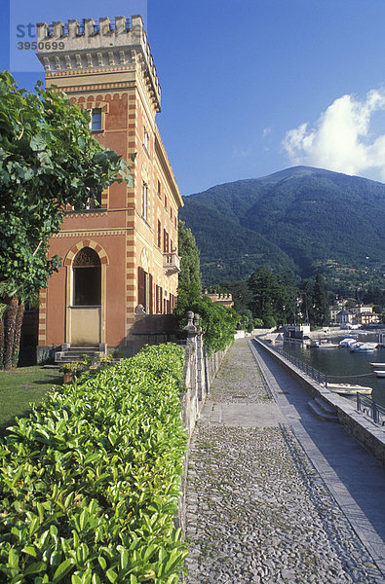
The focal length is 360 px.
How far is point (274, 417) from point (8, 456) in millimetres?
9116

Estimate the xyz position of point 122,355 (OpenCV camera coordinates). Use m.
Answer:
(-3.06, 2.79, 15.78)

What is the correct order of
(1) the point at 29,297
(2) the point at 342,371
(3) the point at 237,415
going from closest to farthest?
(3) the point at 237,415 < (1) the point at 29,297 < (2) the point at 342,371

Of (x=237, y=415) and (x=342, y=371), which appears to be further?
(x=342, y=371)

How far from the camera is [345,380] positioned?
32.9 metres

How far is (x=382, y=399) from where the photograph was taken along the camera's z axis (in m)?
23.0

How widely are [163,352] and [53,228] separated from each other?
13.1 ft

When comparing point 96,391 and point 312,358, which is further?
point 312,358

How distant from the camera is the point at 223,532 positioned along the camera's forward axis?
4.59 m

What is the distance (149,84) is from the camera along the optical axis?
1923 cm

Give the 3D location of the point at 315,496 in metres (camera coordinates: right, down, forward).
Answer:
(1.91, 3.19, 5.61)

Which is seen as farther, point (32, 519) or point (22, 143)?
point (22, 143)

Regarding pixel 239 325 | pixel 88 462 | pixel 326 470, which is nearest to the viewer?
pixel 88 462

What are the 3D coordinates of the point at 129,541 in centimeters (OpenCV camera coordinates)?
(-33, 132, 191)

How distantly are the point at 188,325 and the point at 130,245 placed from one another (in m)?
5.35

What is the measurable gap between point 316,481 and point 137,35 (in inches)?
743

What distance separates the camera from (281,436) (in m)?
8.78

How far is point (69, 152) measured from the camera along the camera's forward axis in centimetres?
552

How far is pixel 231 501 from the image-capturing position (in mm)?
5457

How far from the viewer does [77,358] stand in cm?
1591

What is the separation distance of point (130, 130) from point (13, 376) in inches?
469

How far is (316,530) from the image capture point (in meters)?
4.63

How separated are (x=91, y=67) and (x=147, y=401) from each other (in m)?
18.0
